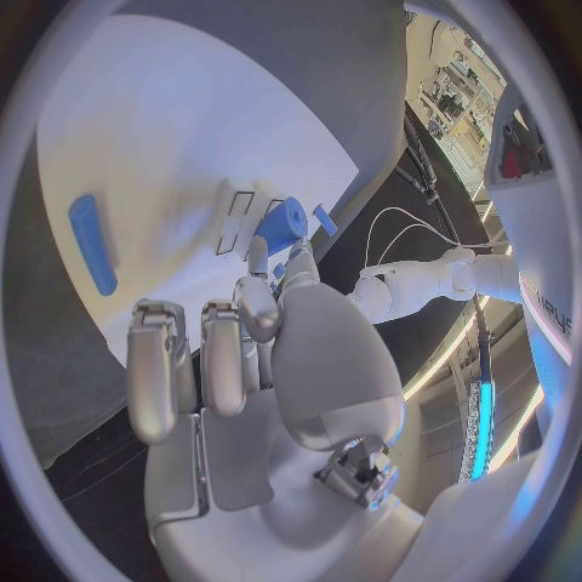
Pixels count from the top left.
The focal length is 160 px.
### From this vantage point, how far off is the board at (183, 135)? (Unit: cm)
6.0 cm.

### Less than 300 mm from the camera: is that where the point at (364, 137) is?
Yes.

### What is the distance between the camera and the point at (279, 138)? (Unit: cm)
10.6 cm.

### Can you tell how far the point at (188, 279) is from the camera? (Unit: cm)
14.8 cm.

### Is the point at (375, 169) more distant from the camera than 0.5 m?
No.

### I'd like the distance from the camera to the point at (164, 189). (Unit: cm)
7.3 cm.

